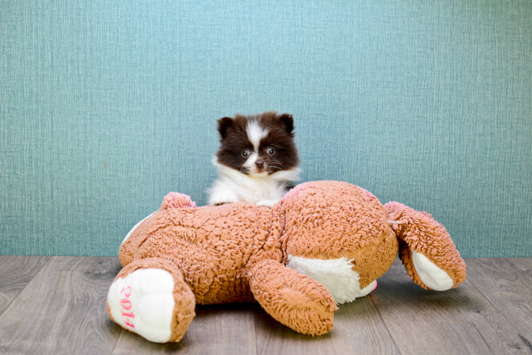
Distance of the brown plush toy from the lens?
Answer:
80.8 centimeters.
How far back from the lens is point (423, 104)?
Answer:
108.4 centimeters.
please estimate depth for point (99, 33)
Answer:
104.3 centimeters.
Distance of point (322, 130) from the lens?
Answer:
108.1 centimeters.
